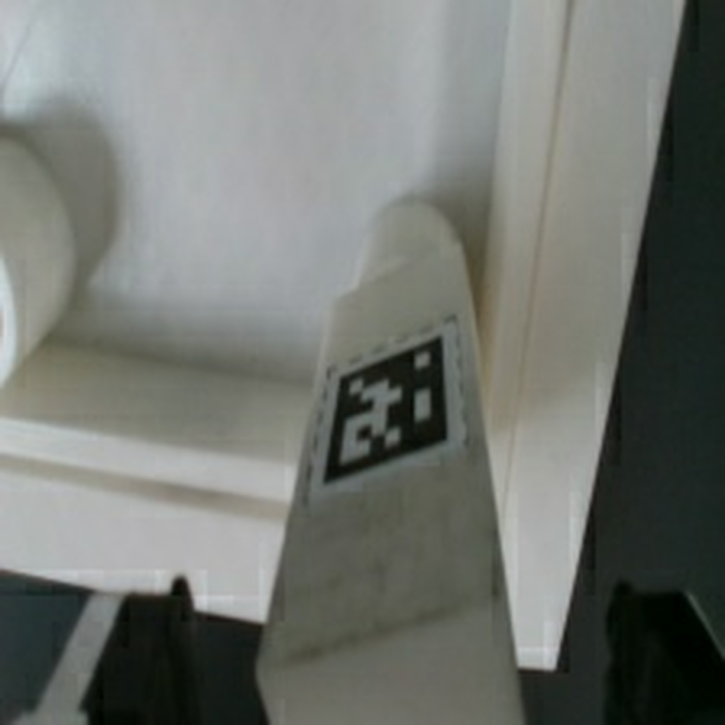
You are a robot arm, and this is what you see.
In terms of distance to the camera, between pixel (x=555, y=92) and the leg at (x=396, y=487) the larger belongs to pixel (x=555, y=92).
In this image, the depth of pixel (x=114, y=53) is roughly 13 cm.
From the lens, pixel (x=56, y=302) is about 14 cm away.
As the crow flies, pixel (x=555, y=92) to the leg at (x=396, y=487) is 6 cm.
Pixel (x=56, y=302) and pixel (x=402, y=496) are 12 cm apart.
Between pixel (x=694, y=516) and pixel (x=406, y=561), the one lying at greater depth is pixel (x=694, y=516).
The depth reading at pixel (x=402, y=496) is 7 cm.
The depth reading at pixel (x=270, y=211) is 14 cm.
